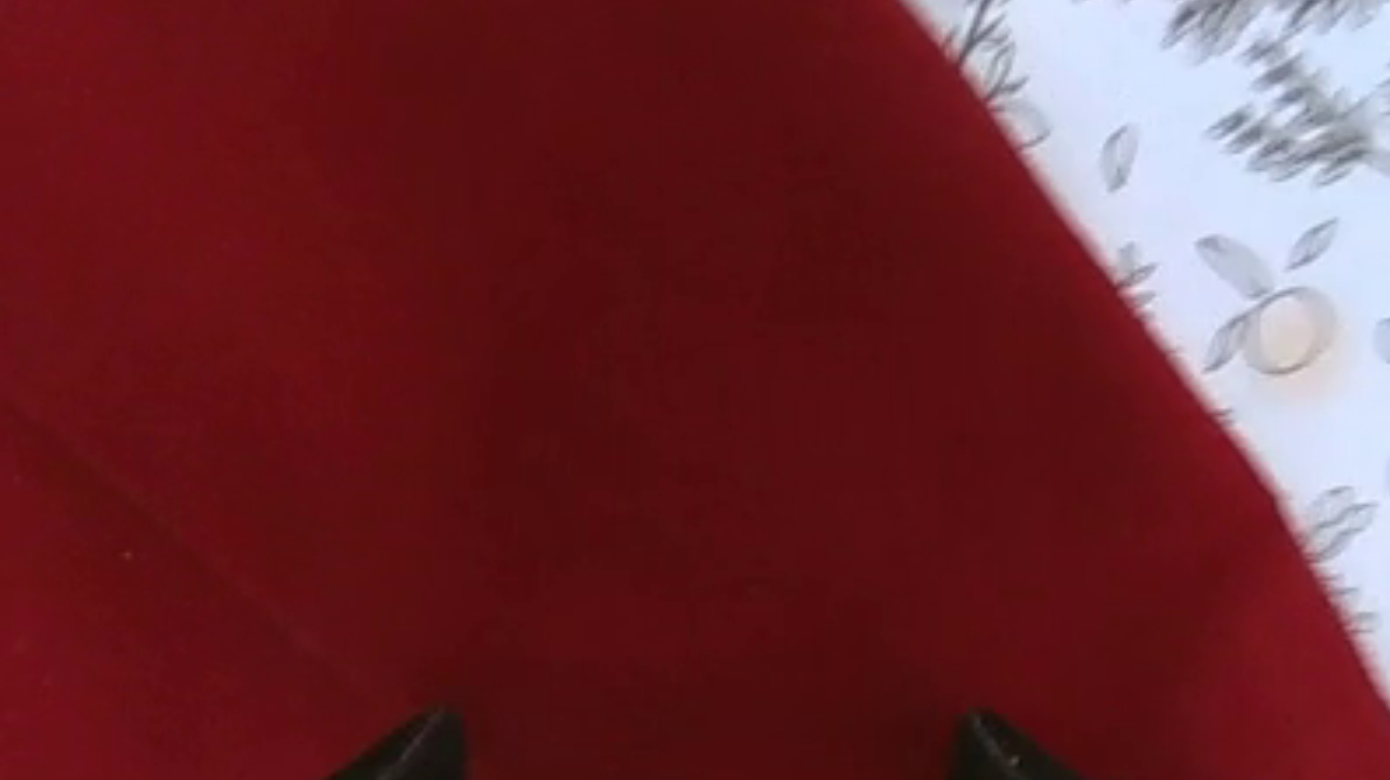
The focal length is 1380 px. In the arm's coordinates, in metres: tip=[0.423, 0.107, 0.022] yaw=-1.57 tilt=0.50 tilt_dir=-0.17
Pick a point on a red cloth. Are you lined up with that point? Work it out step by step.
Red cloth: pixel (288, 229)
Spot straight below the gripper: (698, 708)
Offset right in the image ≈ -0.040 m
Offset up in the image ≈ 0.054 m
Image right, in the arm's axes = (cos(yaw), sin(yaw)) = (cos(-1.57), sin(-1.57)) = (0.001, -1.000)
Image up, in the arm's axes = (-sin(yaw), cos(yaw)) = (1.000, 0.001)
Move = offset right · image right + offset up · image up = -0.040 · (0.001, -1.000) + 0.054 · (1.000, 0.001) = (0.054, 0.040) m
Target = tip + move = (0.423, 0.107) + (0.054, 0.040) = (0.477, 0.147) m
Distance to move = √(0.054² + 0.040²) = 0.067 m
Lined up (within 0.02 m)? 0.067 ≥ 0.02, so no
